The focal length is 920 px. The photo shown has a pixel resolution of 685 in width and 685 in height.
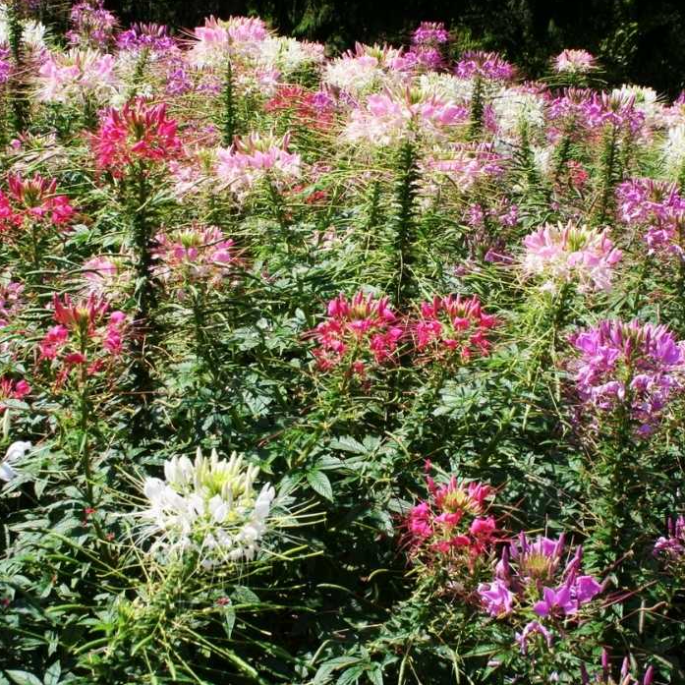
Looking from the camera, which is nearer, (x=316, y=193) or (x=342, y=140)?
(x=342, y=140)

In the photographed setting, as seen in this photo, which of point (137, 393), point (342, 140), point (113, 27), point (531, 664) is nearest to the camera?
point (531, 664)

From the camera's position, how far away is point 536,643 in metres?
1.76

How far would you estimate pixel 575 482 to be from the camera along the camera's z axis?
2522 mm

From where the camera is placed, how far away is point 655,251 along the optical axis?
10.3 feet

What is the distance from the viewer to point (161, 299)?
7.83 ft

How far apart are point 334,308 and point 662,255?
1.45 m

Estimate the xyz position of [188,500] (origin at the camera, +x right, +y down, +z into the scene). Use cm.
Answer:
(-27, 27, 159)

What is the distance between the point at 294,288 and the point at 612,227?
67.9 inches

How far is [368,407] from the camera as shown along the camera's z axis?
2377 millimetres

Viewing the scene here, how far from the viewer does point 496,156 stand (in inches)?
150

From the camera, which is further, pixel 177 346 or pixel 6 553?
pixel 177 346

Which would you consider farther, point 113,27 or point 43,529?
point 113,27

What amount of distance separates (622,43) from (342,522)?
40.5 ft

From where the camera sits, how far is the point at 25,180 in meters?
2.78

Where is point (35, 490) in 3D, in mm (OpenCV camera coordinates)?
(-716, 347, 2145)

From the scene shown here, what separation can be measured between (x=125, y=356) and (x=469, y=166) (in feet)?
4.17

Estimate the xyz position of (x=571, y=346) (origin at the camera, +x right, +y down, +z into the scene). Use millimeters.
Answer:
(591, 10, 2392)

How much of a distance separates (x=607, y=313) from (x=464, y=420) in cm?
111

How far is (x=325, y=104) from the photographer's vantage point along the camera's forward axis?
388 cm

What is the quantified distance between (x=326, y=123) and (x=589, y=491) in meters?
1.52

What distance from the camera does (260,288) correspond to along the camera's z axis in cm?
250

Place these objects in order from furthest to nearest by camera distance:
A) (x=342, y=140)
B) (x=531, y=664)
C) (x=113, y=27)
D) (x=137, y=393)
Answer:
(x=113, y=27) → (x=342, y=140) → (x=137, y=393) → (x=531, y=664)
